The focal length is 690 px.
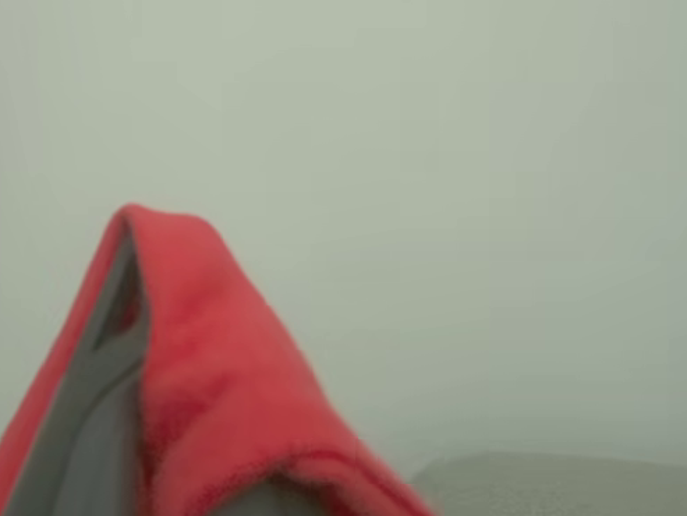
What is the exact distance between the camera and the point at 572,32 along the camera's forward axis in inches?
28.50

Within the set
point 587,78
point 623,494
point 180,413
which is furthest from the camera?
point 587,78

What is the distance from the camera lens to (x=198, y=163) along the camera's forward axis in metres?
0.78

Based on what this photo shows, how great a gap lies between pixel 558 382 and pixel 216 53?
1.676 feet

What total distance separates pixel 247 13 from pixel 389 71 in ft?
0.52

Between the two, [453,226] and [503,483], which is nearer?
[503,483]

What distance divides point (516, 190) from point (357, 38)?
8.68 inches

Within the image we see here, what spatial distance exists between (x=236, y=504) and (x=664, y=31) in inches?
29.35

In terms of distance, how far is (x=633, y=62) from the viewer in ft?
2.40

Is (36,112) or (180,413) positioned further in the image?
(36,112)

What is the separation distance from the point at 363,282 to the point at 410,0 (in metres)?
0.29

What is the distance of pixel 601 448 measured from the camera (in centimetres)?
84.8

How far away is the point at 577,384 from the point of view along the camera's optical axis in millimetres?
834

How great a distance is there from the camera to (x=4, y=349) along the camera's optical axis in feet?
2.81

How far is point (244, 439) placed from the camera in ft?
0.25

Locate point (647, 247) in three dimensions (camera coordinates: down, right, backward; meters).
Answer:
(-0.009, 0.286, -0.782)

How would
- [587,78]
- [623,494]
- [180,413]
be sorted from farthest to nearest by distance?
1. [587,78]
2. [623,494]
3. [180,413]

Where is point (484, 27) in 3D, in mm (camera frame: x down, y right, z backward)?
(-219, 128, -727)

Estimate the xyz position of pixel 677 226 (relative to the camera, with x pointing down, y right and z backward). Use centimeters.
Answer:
(-2.9, 30.9, -77.4)

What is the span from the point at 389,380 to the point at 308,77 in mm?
354

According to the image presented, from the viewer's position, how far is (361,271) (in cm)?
80.8

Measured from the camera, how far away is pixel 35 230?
81.2 cm

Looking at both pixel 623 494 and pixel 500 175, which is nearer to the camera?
pixel 623 494
